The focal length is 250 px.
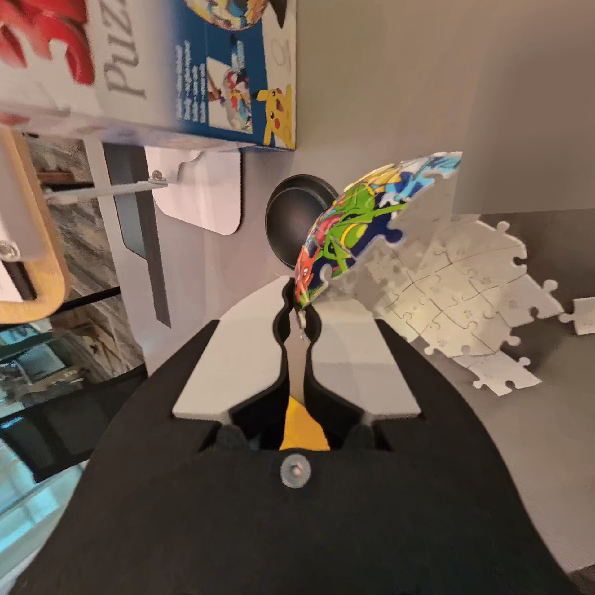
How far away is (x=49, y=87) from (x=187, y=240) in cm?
27.0

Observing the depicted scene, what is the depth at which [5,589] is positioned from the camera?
9.766ft

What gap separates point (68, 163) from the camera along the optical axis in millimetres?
1982

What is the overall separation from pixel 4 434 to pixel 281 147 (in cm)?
120.5

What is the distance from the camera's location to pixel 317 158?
208 millimetres

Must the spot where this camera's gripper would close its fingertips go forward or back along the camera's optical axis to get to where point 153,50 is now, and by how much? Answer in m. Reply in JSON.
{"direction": "back", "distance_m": 0.030}

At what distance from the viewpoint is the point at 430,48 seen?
147 millimetres

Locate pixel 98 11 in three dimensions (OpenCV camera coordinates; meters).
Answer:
(-0.076, -0.110, 0.095)

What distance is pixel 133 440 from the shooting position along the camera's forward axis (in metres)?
0.058

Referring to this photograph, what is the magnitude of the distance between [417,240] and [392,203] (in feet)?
0.226

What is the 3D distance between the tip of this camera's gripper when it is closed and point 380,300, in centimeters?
5.3

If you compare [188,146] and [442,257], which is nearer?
[442,257]

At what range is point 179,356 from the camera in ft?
0.259

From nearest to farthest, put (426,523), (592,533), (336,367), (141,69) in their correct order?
(426,523) < (336,367) < (141,69) < (592,533)

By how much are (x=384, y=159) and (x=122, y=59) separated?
156 mm

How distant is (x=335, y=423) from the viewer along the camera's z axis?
0.070 m

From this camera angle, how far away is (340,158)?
0.648 ft

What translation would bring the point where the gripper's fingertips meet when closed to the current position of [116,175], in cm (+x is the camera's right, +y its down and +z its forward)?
(-28.5, -18.2, 25.0)

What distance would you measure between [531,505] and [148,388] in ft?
1.041

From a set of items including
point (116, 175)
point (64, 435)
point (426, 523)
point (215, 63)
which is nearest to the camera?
point (426, 523)

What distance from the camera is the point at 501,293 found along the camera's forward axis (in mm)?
144

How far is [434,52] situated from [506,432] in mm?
274

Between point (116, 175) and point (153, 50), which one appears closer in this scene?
point (153, 50)

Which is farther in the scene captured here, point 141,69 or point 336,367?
point 141,69

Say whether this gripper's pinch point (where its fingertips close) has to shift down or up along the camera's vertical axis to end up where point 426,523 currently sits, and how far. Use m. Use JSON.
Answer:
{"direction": "down", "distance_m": 0.049}

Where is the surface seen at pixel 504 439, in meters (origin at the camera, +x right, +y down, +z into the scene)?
(0.170, 0.117, 0.205)

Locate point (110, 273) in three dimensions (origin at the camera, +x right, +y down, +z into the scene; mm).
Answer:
(-1773, -225, 2366)
